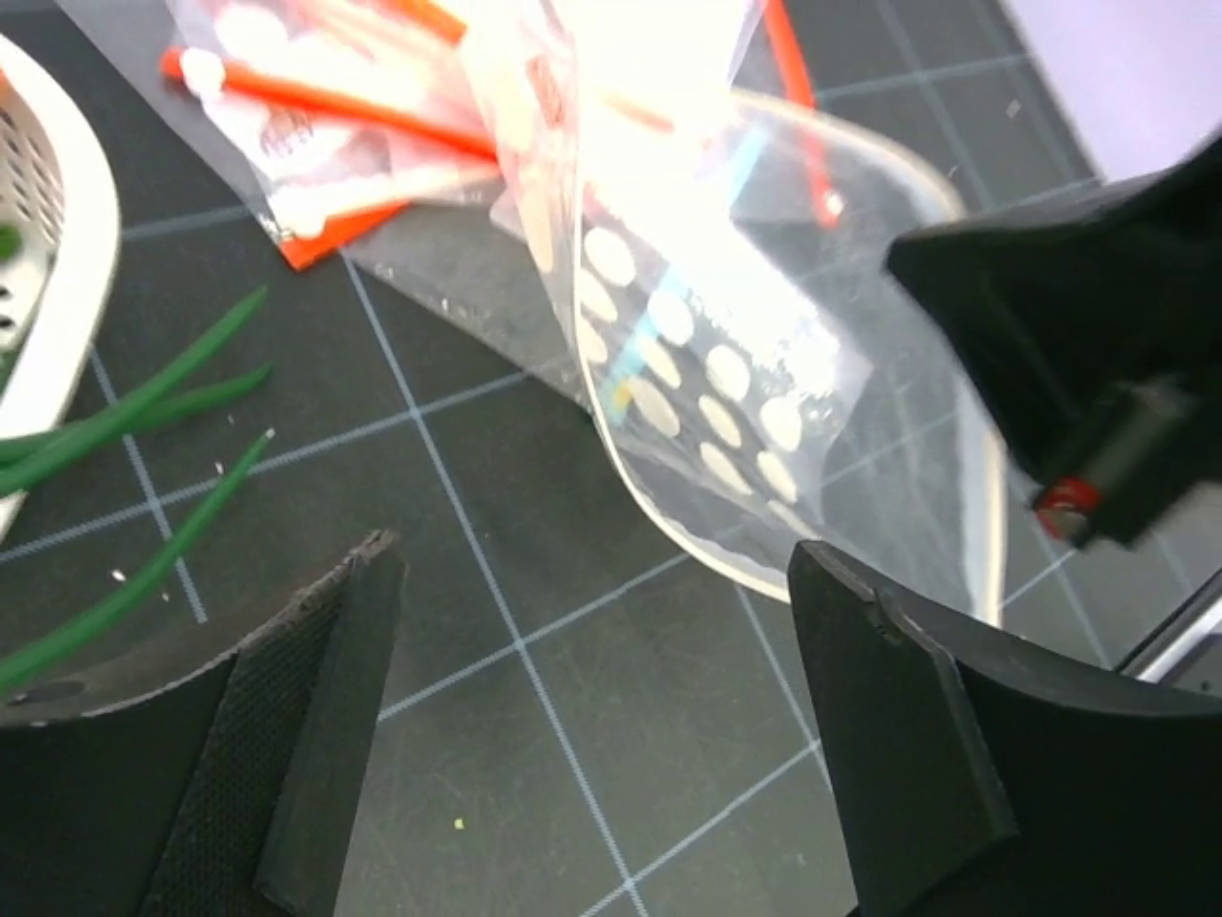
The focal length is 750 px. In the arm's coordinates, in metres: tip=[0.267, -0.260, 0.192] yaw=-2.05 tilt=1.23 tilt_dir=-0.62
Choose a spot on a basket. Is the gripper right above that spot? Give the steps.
Basket: pixel (58, 182)
Where the gripper would land: (442, 636)
Offset right in the image ≈ -0.135 m
Offset up in the image ≈ 0.118 m
Image right, in the arm's axes = (cos(yaw), sin(yaw)) = (cos(-2.05), sin(-2.05)) = (-0.461, -0.887)
Image up, in the arm's axes = (-sin(yaw), cos(yaw)) = (0.887, -0.461)
Move = offset right × image right + offset up × image up = -0.135 × (-0.461, -0.887) + 0.118 × (0.887, -0.461) = (0.167, 0.065) m
New position = tip + move = (0.267, -0.260) + (0.167, 0.065) = (0.434, -0.195) m
Length of the move = √(0.167² + 0.065²) = 0.179 m
Lined up (within 0.02 m)? 0.179 ≥ 0.02, so no
